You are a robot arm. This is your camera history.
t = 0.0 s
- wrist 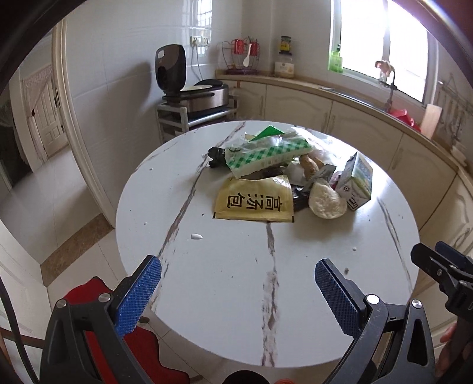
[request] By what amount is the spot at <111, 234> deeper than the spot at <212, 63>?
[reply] approximately 0.224 m
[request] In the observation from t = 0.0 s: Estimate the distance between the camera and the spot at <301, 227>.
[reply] approximately 0.312 m
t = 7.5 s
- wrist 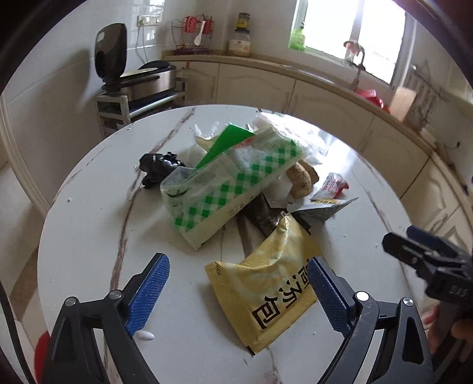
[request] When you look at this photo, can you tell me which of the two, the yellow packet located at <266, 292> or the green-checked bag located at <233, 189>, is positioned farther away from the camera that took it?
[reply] the green-checked bag
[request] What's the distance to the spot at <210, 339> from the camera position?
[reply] approximately 0.099 m
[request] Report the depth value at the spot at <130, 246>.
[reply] approximately 0.134 m
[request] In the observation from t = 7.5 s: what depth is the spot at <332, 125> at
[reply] approximately 0.712 m
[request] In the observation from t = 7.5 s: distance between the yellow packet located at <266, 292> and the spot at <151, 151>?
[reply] approximately 0.215 m
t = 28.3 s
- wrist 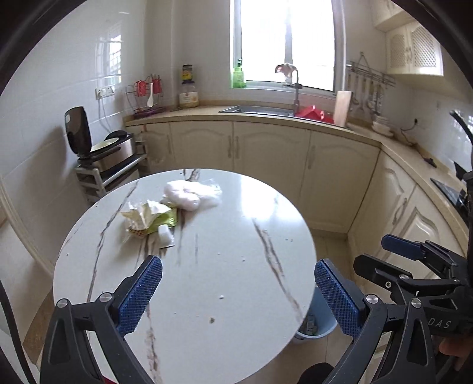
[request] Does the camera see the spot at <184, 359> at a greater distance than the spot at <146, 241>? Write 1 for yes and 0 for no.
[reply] 0
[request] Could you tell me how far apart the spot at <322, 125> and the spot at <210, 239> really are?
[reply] approximately 0.783 m
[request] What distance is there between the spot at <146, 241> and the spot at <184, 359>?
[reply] approximately 0.204 m
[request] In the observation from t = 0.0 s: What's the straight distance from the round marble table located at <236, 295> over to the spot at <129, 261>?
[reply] approximately 0.170 m
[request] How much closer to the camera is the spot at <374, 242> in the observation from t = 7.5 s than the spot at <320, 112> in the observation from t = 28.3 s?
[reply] 0.739 m
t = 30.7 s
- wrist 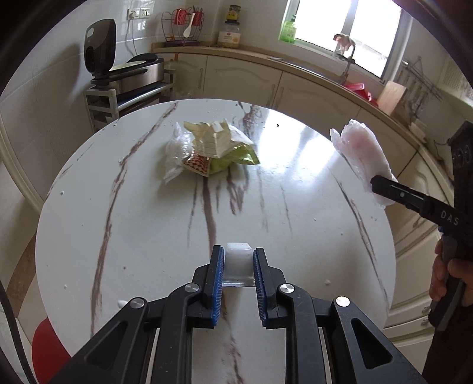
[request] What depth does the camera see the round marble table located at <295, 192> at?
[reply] approximately 0.272 m
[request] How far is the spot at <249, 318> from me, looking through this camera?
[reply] approximately 0.159 m
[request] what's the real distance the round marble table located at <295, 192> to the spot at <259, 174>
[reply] approximately 0.060 m
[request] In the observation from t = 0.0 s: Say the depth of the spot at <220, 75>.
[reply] approximately 1.051 m
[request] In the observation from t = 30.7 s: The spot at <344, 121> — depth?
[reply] approximately 0.731 m
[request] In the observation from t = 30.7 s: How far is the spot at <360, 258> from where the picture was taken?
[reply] approximately 0.217 m
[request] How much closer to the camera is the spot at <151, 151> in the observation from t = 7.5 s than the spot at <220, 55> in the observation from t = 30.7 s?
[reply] 0.494 m
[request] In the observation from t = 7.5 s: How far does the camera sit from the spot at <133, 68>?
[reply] approximately 0.657 m
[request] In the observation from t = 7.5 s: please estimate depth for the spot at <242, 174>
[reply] approximately 0.144 m
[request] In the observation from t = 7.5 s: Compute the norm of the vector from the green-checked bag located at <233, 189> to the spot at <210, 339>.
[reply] approximately 0.108 m
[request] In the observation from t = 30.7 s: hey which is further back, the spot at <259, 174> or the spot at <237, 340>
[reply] the spot at <259, 174>
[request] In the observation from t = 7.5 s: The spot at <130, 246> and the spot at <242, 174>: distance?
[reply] approximately 0.108 m
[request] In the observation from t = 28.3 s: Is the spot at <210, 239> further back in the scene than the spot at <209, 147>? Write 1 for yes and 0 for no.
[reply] 0
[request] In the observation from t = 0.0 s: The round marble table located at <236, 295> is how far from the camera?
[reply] approximately 0.228 m
